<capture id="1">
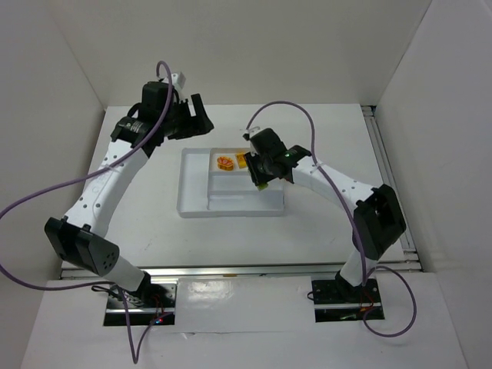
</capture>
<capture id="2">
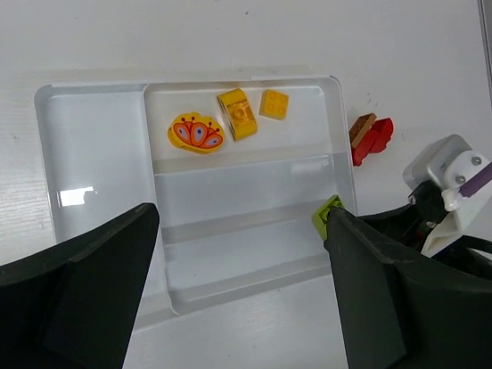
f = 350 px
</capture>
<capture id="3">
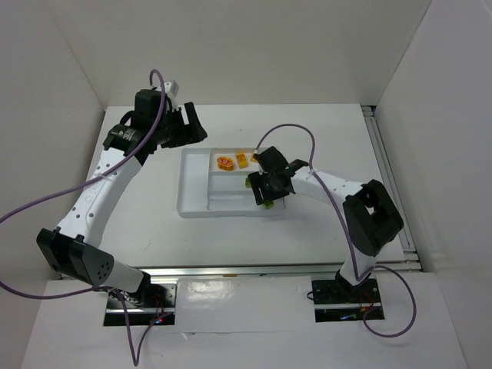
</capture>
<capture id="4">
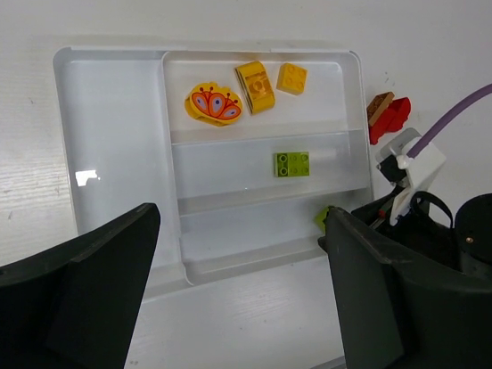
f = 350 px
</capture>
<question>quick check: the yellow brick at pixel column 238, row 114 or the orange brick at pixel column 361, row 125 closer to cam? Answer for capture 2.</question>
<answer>yellow brick</answer>
